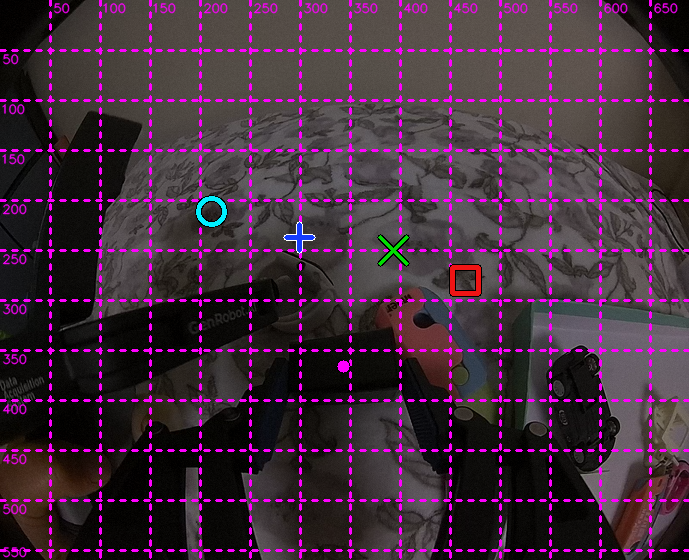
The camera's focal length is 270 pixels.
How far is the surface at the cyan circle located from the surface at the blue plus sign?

Roughly 12.6 cm

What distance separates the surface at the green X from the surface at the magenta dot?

Roughly 10.5 cm

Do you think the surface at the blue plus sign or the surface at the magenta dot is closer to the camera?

The surface at the magenta dot

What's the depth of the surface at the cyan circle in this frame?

Roughly 25.4 cm

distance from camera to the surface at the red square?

Roughly 16.4 cm

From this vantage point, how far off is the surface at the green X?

Roughly 18.7 cm

